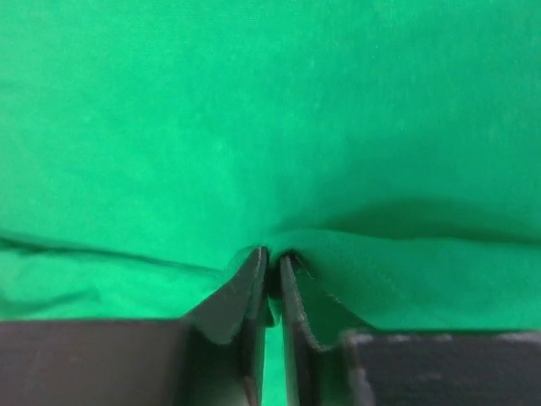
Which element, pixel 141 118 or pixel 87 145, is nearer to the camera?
pixel 141 118

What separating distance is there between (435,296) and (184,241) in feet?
0.485

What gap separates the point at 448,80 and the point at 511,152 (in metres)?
0.037

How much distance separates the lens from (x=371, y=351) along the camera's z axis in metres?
0.040

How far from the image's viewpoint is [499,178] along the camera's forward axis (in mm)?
147

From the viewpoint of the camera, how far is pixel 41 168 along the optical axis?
28.3cm

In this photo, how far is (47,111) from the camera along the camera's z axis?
26.1 centimetres

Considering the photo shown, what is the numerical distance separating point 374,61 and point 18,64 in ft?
0.794

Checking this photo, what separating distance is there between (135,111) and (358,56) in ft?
0.439

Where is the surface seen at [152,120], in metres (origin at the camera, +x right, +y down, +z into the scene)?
(-0.069, -0.048, 0.220)

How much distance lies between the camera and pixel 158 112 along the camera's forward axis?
0.216m

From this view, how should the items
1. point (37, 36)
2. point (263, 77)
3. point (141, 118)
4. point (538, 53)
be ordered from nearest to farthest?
point (538, 53) < point (263, 77) < point (141, 118) < point (37, 36)

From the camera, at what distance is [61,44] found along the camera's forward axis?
236 mm

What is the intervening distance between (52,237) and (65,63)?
14.1 centimetres

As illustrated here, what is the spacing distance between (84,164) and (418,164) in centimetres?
21.5

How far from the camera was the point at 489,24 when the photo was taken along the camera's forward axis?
135 millimetres

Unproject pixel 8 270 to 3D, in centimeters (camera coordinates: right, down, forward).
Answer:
(-24.5, 6.3, 35.1)

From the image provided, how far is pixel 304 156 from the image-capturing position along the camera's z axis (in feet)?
0.603

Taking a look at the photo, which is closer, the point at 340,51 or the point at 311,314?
the point at 311,314

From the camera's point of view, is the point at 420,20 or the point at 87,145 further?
the point at 87,145

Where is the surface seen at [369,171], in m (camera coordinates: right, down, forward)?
(0.045, -0.014, 0.171)

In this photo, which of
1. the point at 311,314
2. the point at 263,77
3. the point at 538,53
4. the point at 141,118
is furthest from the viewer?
the point at 141,118

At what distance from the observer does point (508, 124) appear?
0.141 meters
